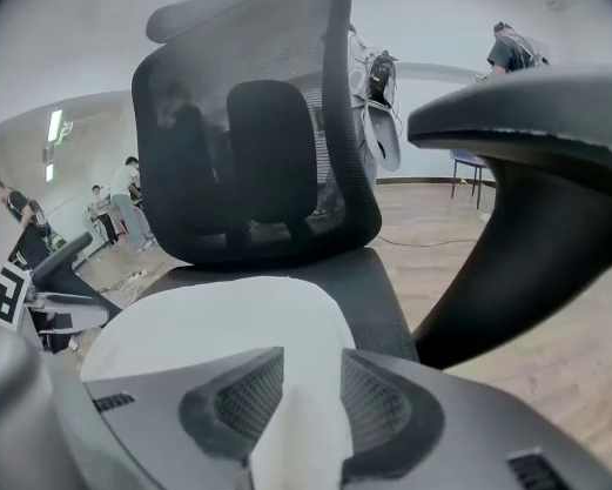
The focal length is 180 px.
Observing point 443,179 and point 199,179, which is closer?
point 199,179

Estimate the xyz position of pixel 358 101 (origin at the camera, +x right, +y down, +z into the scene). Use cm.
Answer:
(32.0, -90.7, 94.1)

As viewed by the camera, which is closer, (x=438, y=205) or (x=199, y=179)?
(x=199, y=179)

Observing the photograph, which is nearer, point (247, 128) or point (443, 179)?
point (247, 128)

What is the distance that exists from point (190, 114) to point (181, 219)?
0.199 meters

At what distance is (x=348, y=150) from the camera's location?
0.235m

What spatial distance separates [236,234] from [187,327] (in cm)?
20.0

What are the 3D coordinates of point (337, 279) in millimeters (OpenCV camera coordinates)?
(44, 47, 239)

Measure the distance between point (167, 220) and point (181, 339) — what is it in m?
0.288

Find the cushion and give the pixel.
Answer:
[215,315]

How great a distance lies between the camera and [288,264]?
0.305 m

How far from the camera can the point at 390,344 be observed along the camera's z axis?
0.450 ft

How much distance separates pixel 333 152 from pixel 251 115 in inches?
5.51

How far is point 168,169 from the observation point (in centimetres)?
28.8

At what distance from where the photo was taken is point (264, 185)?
0.278 metres

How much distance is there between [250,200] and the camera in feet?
0.956

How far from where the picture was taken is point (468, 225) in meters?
1.046

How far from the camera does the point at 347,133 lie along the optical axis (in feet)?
0.743
